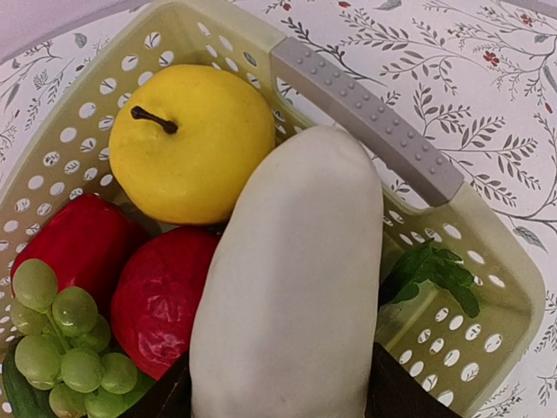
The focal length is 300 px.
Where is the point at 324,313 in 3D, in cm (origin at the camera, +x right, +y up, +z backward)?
(1.1, -2.7, -7.2)

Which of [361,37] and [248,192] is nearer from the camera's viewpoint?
[248,192]

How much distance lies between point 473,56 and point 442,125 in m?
0.076

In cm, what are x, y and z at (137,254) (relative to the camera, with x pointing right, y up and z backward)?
(-5.9, -2.0, -11.3)

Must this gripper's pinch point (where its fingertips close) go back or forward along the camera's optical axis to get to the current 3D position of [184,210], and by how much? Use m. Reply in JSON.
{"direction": "forward", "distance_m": 0.022}

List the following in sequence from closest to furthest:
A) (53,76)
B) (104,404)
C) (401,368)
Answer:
(401,368)
(104,404)
(53,76)

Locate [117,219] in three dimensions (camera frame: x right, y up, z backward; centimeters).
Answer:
(-8.1, -0.6, -13.3)

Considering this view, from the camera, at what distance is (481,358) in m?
0.088

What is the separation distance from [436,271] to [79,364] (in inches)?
6.45

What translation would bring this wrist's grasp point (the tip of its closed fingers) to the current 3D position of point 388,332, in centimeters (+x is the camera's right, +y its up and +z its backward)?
(6.3, -2.1, -6.3)

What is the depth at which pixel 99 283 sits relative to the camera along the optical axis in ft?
0.386

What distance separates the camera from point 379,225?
91mm

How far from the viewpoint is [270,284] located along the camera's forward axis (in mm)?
72

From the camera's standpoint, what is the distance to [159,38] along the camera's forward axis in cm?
11.5

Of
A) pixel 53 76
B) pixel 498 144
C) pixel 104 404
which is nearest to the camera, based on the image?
pixel 104 404

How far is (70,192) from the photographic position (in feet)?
0.440

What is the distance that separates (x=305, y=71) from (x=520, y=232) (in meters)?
0.183

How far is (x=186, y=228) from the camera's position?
0.121 meters

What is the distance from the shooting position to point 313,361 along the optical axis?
0.067m

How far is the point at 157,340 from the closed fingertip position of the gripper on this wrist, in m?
0.047

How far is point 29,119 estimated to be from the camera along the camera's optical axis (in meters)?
0.198

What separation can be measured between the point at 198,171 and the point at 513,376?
9.78 inches

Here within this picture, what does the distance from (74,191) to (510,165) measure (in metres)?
0.277

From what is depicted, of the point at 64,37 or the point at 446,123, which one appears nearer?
the point at 446,123

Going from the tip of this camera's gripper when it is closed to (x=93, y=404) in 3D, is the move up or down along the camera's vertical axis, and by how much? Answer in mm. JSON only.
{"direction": "down", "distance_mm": 32}

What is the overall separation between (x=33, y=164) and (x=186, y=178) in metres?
0.079

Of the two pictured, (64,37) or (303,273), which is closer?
(303,273)
